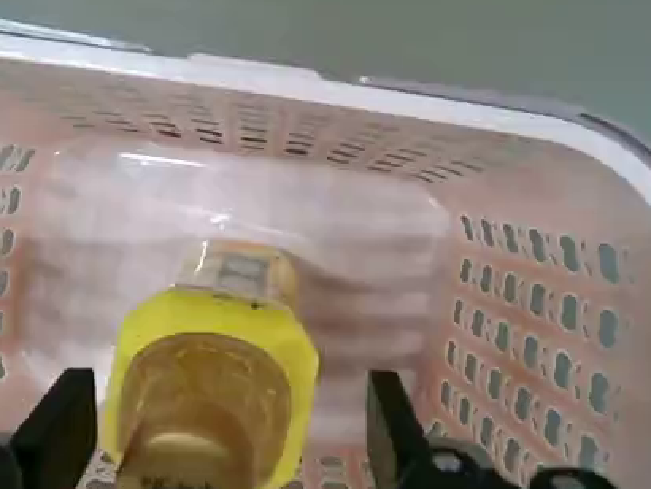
If one sentence says the pink basket at column 581, row 142 is not left of centre and another says the pink basket at column 581, row 142 is not right of centre, which sentence is wrong, the first or the second?
=> the second
Suppose a fan blew on the yellow drink at column 213, row 397 from the side that faces the centre of the picture. Which way would it get pushed, left or right?
=> left
